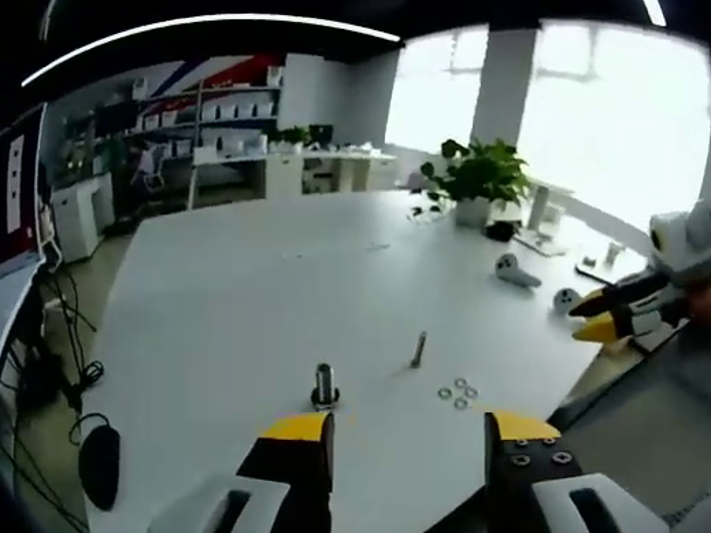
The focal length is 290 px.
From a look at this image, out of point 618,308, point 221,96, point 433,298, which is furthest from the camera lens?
point 221,96

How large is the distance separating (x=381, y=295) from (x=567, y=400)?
385mm

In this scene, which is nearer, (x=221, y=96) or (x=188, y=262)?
(x=188, y=262)

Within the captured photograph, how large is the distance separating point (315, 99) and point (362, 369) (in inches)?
215.61

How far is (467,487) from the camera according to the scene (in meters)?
0.222

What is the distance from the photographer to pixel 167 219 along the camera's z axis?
0.904 m

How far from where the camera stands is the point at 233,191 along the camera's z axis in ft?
14.493

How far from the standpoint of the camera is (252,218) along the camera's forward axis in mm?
927

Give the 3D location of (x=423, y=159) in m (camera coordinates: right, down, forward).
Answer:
(0.858, -1.421, 3.574)

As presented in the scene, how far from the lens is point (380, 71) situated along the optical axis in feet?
13.655

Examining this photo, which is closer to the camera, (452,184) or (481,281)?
(481,281)

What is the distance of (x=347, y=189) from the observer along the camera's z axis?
12.417 feet

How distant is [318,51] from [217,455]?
608.6 centimetres

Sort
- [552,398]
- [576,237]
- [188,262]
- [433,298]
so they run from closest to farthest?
[552,398] → [433,298] → [188,262] → [576,237]

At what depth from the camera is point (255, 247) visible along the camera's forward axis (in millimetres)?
723

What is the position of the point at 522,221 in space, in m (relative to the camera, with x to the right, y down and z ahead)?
(0.778, -0.228, 1.197)

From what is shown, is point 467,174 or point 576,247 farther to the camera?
point 576,247

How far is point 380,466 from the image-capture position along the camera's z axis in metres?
0.252

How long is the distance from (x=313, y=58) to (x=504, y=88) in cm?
390.9

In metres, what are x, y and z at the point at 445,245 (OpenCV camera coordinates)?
(0.265, -0.063, 0.827)

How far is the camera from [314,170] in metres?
4.591

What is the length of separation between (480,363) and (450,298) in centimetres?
18.9

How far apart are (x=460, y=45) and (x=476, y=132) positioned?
1.530m
